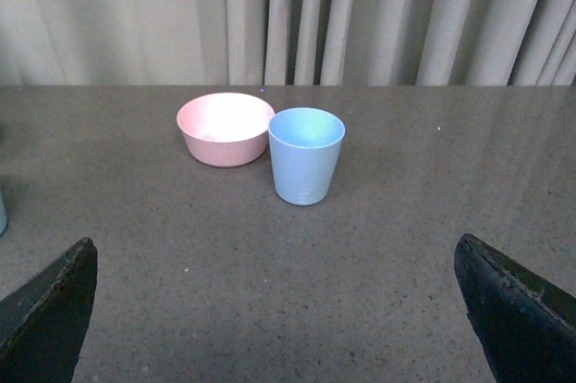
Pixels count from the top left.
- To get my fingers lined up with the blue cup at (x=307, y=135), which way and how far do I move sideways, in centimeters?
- 7 cm right
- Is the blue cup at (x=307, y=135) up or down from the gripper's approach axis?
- down
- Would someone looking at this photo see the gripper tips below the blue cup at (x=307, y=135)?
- yes
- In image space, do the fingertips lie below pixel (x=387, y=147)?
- yes
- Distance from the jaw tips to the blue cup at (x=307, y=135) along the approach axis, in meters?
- 0.35 m
